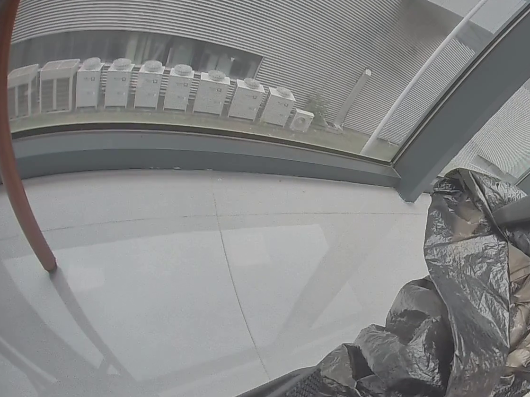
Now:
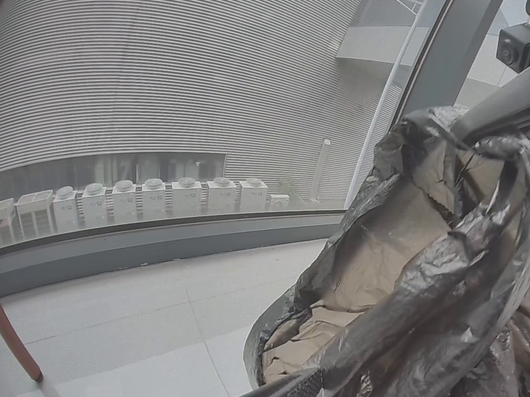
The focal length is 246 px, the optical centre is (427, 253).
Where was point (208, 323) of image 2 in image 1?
[231, 240]
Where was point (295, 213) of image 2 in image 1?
[329, 151]
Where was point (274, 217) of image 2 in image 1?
[309, 149]
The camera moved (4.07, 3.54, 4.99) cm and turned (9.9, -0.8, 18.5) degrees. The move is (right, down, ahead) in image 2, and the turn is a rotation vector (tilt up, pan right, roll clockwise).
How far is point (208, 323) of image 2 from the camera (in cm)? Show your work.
Match in image 1: (231, 240)
Lens distortion: too large to triangulate
Depth by eye ≈ 32.9 cm
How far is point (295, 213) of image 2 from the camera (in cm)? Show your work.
Match in image 1: (329, 151)
Lens distortion: too large to triangulate
Depth by eye ≈ 67.3 cm
